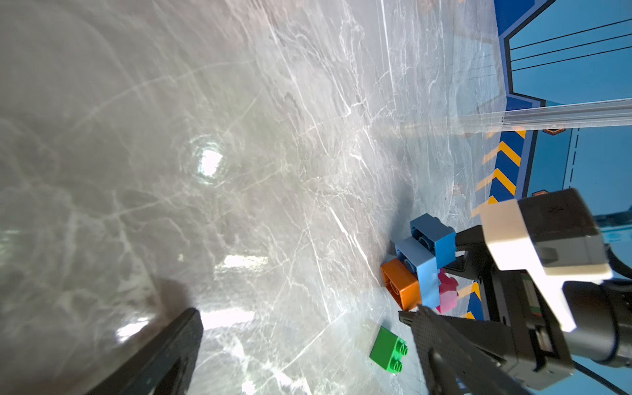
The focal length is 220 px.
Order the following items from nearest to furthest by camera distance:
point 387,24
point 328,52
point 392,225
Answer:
1. point 328,52
2. point 387,24
3. point 392,225

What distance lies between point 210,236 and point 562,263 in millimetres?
189

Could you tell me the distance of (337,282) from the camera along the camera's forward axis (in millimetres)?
174

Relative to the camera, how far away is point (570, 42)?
0.45 meters

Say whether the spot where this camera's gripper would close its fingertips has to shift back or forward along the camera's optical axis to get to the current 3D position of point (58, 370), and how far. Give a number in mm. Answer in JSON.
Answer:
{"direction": "back", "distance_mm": 22}

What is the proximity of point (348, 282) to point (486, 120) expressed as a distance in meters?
0.51

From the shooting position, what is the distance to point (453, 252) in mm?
207

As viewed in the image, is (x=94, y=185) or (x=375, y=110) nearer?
(x=94, y=185)

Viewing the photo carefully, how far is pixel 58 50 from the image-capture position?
65 millimetres

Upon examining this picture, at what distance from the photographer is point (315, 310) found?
16.0 cm

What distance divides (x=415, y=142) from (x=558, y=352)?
0.18m

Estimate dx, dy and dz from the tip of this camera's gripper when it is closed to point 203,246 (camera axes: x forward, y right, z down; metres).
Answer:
(0.005, -0.048, -0.029)

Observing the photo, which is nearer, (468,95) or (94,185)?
(94,185)

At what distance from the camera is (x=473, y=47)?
0.35m

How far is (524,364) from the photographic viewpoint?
0.15 meters

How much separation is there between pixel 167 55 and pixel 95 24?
0.064 ft

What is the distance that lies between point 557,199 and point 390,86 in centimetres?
13.3

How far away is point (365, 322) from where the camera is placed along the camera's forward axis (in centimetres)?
21.5

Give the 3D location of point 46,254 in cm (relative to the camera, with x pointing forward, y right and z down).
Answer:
(6.8, -8.1, 1.7)

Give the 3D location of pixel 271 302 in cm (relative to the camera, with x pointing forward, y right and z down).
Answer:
(13.1, -2.2, 6.0)

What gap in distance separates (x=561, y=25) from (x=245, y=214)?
67.4cm

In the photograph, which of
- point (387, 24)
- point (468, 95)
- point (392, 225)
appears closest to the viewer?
point (387, 24)

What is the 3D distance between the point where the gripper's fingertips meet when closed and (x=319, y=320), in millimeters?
78

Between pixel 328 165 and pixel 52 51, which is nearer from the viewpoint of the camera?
pixel 52 51

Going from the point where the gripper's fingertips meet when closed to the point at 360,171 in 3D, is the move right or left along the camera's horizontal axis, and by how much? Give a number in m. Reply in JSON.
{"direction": "right", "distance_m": 0.041}

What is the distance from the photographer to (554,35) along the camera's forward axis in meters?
0.44

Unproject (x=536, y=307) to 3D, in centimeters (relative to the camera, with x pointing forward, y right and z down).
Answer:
(16.3, 16.8, 7.8)
